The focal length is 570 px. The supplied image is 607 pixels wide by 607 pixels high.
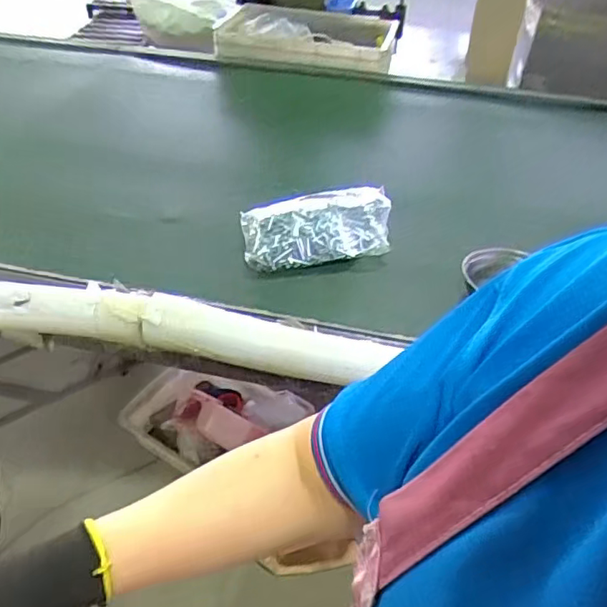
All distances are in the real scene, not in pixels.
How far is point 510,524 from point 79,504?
5.465 feet

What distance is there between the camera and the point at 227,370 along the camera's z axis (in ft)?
2.950

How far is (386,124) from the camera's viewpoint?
1.551 meters

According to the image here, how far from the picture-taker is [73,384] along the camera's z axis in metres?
1.979

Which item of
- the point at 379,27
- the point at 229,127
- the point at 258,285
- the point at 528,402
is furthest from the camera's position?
the point at 379,27

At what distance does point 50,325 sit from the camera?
2.872 ft

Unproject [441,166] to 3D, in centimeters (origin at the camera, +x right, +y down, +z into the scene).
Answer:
(35.7, -35.5, 146.9)

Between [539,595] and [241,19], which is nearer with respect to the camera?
[539,595]

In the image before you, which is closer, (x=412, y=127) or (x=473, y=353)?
(x=473, y=353)

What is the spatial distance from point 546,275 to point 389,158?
4.451 feet

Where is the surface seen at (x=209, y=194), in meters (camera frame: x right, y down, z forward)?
(-0.241, -0.280, 1.453)

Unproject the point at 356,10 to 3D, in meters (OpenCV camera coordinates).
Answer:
(0.187, -1.041, 2.013)

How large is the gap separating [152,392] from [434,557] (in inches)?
62.00

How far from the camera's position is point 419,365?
1.060 feet

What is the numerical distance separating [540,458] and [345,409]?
0.172 m

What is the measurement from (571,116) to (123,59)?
1348 millimetres

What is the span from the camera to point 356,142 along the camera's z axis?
160.5 cm

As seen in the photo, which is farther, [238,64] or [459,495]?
[238,64]

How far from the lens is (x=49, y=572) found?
33.9cm

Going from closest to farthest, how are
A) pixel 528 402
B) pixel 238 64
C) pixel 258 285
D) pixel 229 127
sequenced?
pixel 528 402, pixel 258 285, pixel 229 127, pixel 238 64

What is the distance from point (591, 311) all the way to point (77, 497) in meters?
1.699

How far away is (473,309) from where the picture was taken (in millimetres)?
304

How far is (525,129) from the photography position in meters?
1.433
